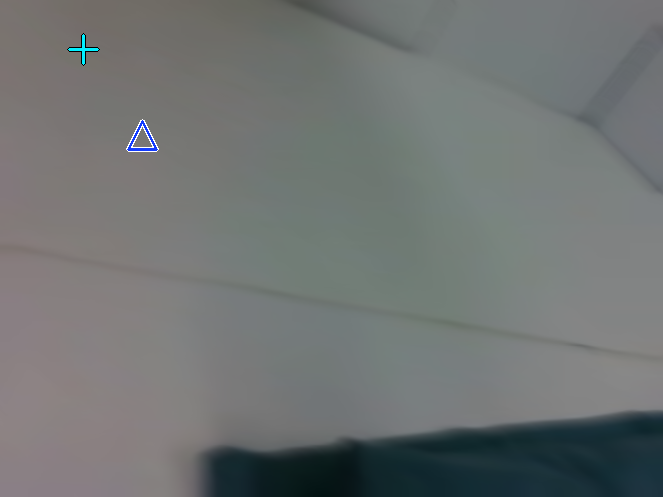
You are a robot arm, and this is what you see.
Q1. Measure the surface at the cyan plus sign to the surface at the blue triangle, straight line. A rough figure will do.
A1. Roughly 11 centimeters

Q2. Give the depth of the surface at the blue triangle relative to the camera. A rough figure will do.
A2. Roughly 45 centimeters

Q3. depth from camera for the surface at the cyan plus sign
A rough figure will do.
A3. Roughly 50 centimeters

